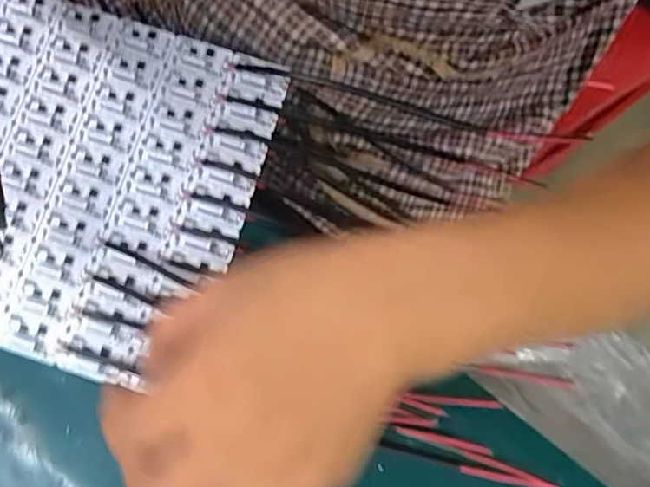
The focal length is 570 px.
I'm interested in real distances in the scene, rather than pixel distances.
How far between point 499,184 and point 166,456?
1.123ft

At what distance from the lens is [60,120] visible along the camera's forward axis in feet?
0.98

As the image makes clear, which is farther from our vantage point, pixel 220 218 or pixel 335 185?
pixel 335 185

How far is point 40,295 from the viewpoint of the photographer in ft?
0.91

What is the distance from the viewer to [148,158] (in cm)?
30.5

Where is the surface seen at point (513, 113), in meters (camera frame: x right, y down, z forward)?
(0.124, -0.090, 0.447)

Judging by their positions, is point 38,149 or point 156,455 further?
point 38,149

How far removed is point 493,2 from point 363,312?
16.4cm

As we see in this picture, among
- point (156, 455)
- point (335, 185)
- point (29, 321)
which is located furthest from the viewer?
point (335, 185)

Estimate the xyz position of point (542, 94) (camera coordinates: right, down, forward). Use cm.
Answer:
(14.3, -10.2, 44.7)

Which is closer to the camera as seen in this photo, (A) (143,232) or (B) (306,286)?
(B) (306,286)

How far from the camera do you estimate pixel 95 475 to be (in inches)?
10.49

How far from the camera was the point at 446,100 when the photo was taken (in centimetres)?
40.6

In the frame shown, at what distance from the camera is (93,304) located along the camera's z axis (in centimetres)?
28.2

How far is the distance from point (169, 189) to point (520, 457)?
0.755 feet

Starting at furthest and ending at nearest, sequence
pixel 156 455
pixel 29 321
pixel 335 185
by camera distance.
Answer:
1. pixel 335 185
2. pixel 29 321
3. pixel 156 455

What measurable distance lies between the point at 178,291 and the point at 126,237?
0.04m

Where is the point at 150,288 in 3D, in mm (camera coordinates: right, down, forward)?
(-94, 24, 292)

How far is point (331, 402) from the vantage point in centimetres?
19.9

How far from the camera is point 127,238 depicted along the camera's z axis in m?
0.29

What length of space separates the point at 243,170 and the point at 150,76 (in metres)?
0.08

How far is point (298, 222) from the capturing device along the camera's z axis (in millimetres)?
414
